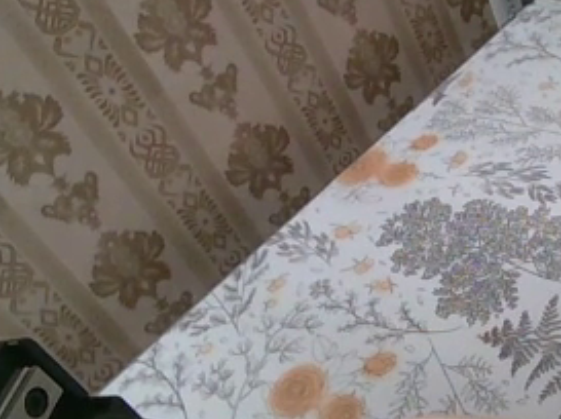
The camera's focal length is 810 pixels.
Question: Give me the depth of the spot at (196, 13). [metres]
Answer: Depth: 0.648 m.

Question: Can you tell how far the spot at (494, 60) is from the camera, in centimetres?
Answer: 69.4 cm from the camera.

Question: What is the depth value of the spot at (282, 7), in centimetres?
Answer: Approximately 68.7 cm.

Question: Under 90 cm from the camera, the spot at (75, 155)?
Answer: yes

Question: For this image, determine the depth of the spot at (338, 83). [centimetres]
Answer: Looks like 73.8 cm.

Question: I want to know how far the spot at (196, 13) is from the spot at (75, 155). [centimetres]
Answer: They're about 14.3 cm apart.

